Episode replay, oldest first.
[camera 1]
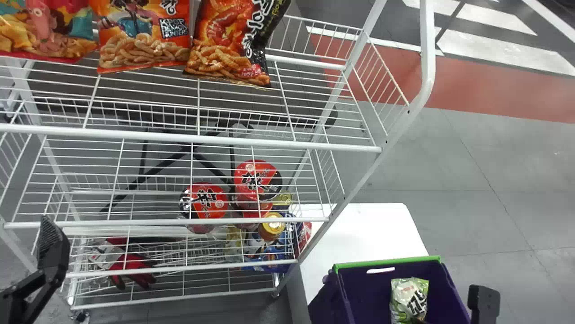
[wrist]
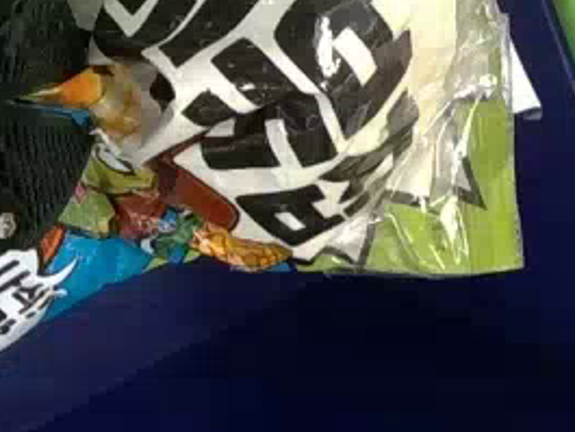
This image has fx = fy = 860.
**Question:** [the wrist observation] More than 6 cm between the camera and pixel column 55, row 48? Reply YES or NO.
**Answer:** YES

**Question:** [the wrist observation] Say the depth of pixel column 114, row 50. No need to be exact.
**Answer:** about 15 cm

